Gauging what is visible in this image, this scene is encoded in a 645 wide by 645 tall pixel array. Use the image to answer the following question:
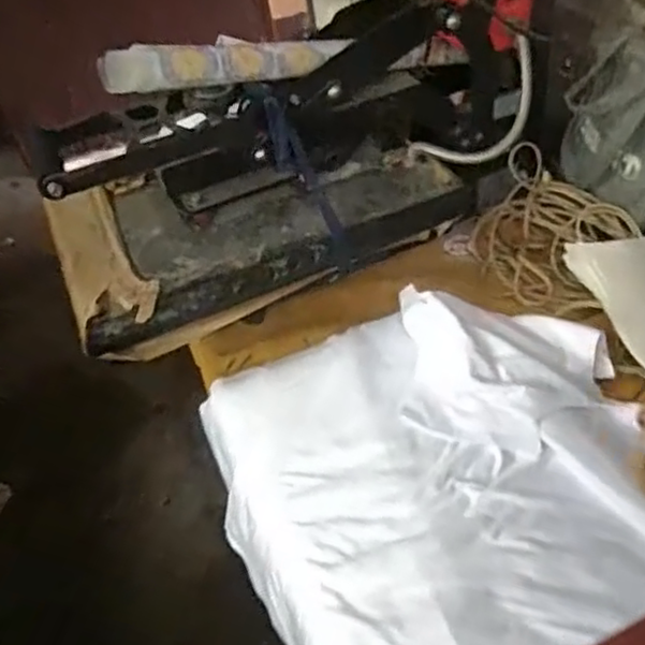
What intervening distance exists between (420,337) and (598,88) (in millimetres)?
470

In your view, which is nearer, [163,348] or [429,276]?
[163,348]

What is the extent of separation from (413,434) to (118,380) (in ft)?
4.459

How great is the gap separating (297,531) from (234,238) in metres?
0.376

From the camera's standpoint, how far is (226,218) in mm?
961

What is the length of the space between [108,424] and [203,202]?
111.2 centimetres

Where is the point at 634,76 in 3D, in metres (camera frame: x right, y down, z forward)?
(0.422, -0.332, 0.922)

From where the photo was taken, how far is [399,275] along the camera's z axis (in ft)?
3.458

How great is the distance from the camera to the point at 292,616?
0.745 metres

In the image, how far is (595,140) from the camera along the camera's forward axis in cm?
101.0

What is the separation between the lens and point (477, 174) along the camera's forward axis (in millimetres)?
1136

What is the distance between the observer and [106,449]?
188.5 centimetres

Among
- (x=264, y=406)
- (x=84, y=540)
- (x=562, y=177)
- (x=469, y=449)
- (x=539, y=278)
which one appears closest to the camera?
(x=469, y=449)

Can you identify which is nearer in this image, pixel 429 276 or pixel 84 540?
pixel 429 276

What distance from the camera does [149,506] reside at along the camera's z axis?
1.789 m

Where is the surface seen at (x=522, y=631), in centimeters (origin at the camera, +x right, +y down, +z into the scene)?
(19.1, 29.4, 67.7)

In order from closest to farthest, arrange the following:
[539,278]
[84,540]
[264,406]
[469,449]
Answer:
[469,449], [264,406], [539,278], [84,540]

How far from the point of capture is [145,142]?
94.2cm

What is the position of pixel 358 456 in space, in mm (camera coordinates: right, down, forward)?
(44, 157, 843)

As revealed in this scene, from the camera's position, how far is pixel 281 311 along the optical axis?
3.395ft

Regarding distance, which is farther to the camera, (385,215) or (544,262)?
(544,262)

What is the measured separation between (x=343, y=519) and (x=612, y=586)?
0.280 m

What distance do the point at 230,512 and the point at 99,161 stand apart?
0.464 m
